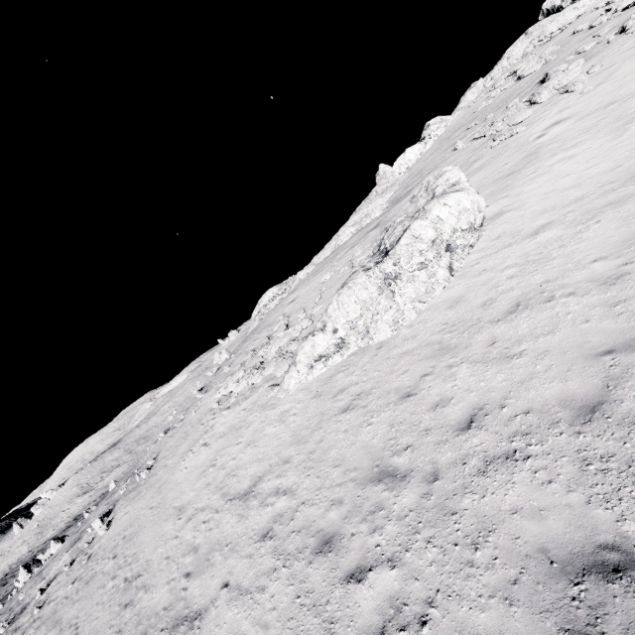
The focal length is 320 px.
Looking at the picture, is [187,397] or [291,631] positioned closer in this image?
[291,631]

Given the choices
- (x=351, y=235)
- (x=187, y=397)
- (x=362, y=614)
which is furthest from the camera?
(x=187, y=397)

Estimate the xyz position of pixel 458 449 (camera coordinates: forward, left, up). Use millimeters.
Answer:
(6691, -2980, -2792)

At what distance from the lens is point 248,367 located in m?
18.2

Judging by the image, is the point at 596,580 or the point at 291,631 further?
the point at 291,631

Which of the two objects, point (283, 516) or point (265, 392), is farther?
point (265, 392)

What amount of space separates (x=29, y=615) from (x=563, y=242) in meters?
26.6

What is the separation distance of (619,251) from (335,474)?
9.57m

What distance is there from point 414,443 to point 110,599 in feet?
38.0

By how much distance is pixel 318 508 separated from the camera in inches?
310

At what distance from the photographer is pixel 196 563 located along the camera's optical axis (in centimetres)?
918

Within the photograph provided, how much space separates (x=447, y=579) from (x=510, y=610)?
0.93 m

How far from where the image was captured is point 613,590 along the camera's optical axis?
3803 mm

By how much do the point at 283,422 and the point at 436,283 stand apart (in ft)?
26.4

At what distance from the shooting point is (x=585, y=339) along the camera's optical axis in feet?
22.7

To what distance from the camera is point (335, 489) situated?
8.00m

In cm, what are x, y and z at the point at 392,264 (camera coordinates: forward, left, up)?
(1289, -304, 216)

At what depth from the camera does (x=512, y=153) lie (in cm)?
1764

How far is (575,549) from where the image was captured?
4328 mm

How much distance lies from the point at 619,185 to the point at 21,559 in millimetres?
86972

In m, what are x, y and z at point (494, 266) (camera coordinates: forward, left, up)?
(11.49, -6.41, 1.85)

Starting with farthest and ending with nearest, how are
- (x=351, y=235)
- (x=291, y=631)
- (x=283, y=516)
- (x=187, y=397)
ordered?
(x=187, y=397), (x=351, y=235), (x=283, y=516), (x=291, y=631)

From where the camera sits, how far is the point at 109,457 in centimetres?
7562
